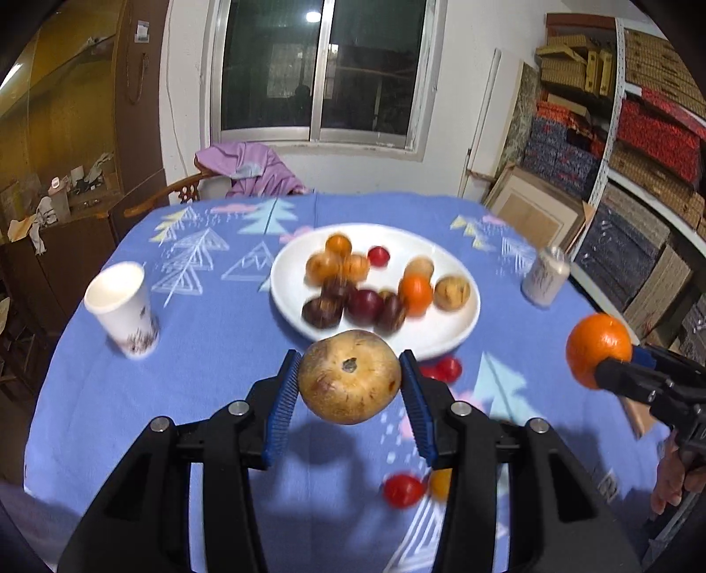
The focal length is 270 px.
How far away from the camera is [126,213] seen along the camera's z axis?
0.681m

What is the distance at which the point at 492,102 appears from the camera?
1082 mm

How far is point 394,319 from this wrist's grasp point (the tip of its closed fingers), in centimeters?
14.4

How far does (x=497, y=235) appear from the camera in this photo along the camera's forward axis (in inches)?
21.31

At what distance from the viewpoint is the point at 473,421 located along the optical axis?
0.227 feet

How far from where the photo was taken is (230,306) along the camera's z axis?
0.997ft

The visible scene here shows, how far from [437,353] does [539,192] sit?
136.0cm

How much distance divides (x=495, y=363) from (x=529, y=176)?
1.391 metres

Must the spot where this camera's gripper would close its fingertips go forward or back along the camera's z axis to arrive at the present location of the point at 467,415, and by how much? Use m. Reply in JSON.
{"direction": "back", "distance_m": 0.059}

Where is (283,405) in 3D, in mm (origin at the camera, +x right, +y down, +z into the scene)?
(-23, 41, 88)

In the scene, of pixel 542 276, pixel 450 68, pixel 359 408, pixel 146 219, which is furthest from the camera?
pixel 450 68

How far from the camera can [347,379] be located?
0.101 m

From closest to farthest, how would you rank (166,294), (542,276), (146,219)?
(166,294), (542,276), (146,219)

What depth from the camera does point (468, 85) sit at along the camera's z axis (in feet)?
3.434

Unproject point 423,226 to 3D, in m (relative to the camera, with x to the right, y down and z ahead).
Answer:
(0.151, -0.129, 0.522)

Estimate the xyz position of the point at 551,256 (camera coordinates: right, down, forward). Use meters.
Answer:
(0.312, -0.053, 0.332)

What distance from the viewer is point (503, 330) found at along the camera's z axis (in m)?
0.322

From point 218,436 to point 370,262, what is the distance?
33.6cm

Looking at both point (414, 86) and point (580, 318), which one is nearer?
point (580, 318)

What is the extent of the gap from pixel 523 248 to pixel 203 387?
0.627 m

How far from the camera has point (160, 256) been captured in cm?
36.5

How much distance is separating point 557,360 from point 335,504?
33.1 centimetres

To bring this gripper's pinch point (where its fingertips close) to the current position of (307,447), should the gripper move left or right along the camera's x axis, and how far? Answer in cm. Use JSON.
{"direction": "left", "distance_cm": 3.3}

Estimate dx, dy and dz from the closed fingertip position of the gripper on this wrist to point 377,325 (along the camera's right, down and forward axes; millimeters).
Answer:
(30, 2, 151)

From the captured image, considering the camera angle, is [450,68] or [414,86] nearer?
[450,68]

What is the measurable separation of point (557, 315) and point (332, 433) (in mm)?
404

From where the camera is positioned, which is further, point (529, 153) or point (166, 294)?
point (529, 153)
